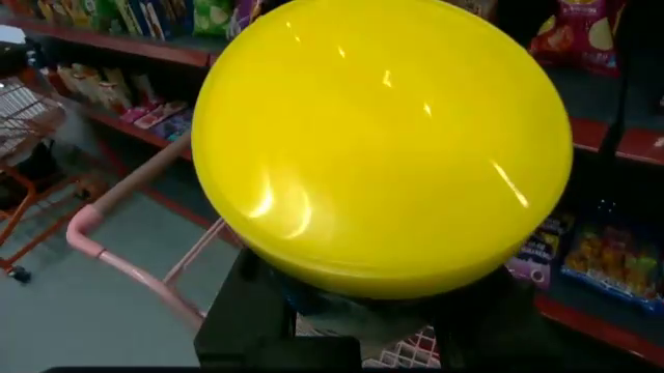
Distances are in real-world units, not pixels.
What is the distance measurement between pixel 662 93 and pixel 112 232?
7.224ft

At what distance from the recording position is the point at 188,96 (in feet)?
5.075

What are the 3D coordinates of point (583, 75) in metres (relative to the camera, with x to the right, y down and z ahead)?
(0.429, -0.210, 0.569)

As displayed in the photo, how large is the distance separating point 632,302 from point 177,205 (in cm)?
176.9

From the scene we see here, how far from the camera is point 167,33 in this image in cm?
103.5

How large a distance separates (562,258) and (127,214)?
6.691 feet

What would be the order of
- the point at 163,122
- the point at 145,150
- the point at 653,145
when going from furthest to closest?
1. the point at 145,150
2. the point at 163,122
3. the point at 653,145

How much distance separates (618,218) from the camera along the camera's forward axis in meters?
0.780

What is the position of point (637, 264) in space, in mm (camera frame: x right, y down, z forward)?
(638, 144, 701)

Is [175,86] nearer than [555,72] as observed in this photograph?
No

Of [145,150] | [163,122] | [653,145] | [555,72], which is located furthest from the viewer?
[145,150]

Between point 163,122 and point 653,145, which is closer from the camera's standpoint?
point 653,145

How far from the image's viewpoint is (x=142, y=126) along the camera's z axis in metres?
1.455

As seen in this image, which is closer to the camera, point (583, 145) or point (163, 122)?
point (583, 145)

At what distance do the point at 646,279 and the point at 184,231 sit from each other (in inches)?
71.37

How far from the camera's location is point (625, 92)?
51.8 centimetres

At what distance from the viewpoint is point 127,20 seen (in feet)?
3.605

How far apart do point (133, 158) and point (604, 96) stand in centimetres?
237.4

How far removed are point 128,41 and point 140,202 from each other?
3.705 ft

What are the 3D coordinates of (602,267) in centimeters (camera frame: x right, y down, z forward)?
(56.8, 15.2, 70.5)

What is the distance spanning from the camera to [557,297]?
2.300 ft

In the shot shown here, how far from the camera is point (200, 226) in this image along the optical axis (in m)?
1.748

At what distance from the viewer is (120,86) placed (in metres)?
1.536
